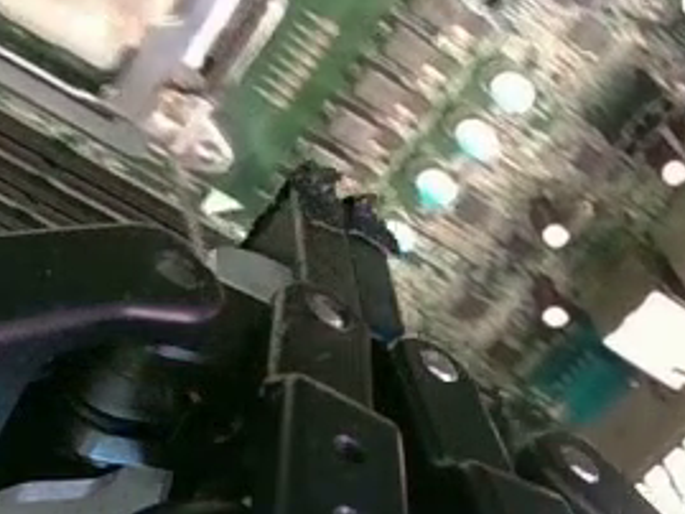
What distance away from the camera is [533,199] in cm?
23.7

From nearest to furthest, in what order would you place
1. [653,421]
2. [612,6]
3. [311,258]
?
[311,258] → [612,6] → [653,421]

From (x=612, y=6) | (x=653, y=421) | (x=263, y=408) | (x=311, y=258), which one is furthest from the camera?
(x=653, y=421)

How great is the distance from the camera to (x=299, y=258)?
13.5cm

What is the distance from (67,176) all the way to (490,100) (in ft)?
0.311

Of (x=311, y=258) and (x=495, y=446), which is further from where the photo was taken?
(x=311, y=258)

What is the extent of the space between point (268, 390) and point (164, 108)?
0.423 ft

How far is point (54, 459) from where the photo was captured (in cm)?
10.2

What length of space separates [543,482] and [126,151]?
0.139m

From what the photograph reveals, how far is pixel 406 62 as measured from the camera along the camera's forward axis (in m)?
0.212

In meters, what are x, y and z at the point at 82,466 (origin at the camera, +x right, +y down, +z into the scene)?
(-0.027, 0.022, 0.103)

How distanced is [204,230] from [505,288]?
0.242 feet

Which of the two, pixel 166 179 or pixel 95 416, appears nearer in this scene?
pixel 95 416

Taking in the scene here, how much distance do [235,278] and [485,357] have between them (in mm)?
142

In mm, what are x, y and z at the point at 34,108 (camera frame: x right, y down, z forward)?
(-67, -32, 217)

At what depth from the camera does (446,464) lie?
104 mm

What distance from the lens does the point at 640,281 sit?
22.5 centimetres

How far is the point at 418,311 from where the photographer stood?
250 millimetres

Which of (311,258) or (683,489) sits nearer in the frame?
(311,258)

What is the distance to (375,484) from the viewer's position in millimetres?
88

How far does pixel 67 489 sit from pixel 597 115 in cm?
16.0

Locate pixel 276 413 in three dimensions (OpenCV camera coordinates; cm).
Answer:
(-0.6, 1.5, 9.3)

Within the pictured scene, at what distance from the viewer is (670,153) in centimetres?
22.5
